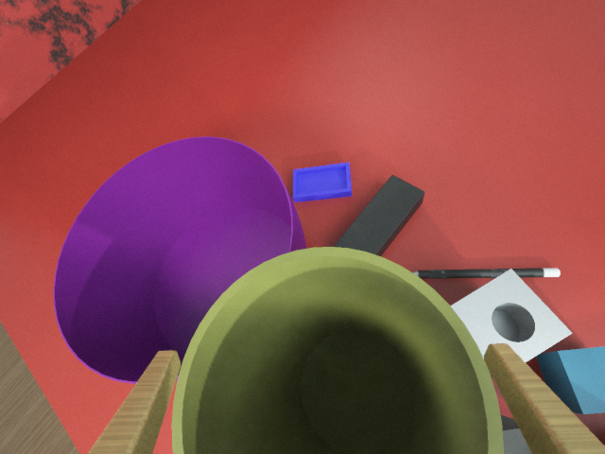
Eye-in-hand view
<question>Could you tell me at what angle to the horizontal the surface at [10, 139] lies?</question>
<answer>0°</answer>
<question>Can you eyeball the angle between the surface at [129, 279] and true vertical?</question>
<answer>9°</answer>
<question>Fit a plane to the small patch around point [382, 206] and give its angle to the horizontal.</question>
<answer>0°</answer>
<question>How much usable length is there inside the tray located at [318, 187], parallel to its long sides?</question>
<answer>0.065 m</answer>
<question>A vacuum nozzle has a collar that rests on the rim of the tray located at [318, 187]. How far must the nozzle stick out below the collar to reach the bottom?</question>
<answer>0.008 m</answer>
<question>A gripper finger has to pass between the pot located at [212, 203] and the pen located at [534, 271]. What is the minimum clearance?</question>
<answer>0.104 m</answer>
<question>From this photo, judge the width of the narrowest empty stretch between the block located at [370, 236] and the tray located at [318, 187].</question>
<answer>0.033 m</answer>
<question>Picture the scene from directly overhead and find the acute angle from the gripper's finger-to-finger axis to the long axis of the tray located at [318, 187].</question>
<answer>1°</answer>
